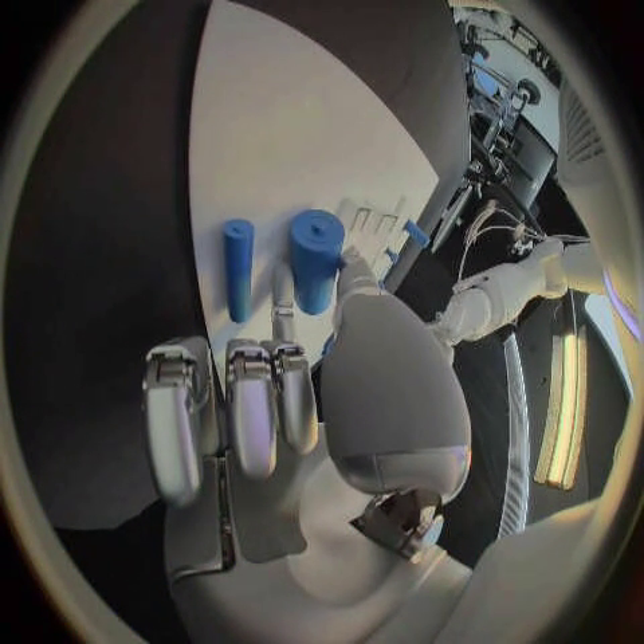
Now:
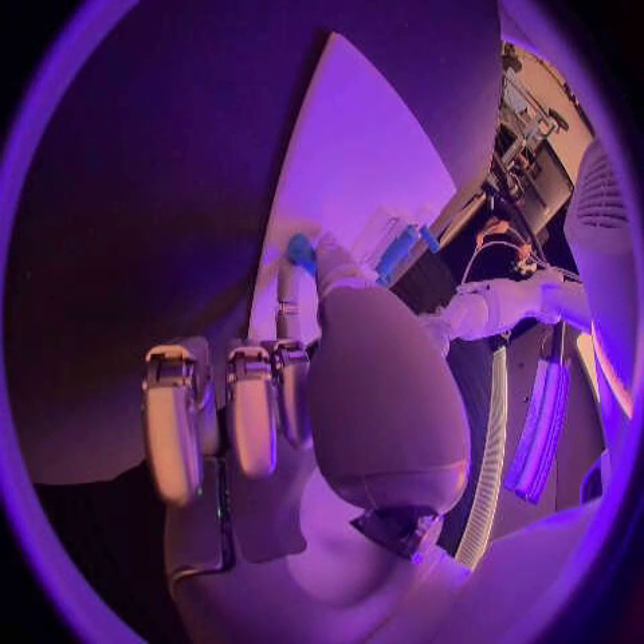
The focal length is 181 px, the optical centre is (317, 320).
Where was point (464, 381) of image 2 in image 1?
[477, 379]
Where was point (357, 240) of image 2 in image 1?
hidden
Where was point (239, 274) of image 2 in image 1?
[179, 306]
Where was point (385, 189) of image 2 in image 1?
[345, 177]
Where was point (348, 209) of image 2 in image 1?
[298, 207]
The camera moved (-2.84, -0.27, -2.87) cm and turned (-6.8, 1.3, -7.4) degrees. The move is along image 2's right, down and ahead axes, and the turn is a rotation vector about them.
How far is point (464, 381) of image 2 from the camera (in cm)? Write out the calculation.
In image 1: (477, 379)
Lens distortion: too large to triangulate
Depth ≈ 154.7 cm
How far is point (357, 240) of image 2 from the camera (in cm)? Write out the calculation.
In image 1: hidden, so can't triangulate
Depth ≈ 17.3 cm
